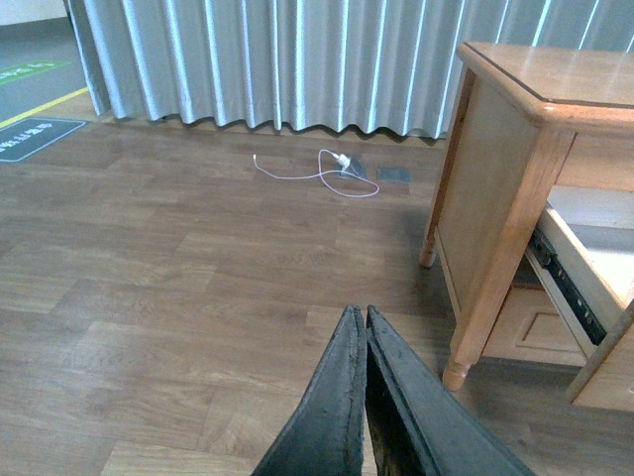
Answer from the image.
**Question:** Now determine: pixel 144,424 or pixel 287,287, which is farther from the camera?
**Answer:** Pixel 287,287.

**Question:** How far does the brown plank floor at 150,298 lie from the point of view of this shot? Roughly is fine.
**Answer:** 0.86 m.

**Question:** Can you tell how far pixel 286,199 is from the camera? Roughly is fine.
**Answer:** 1.23 m.

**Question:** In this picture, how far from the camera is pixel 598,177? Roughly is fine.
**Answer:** 0.43 m.

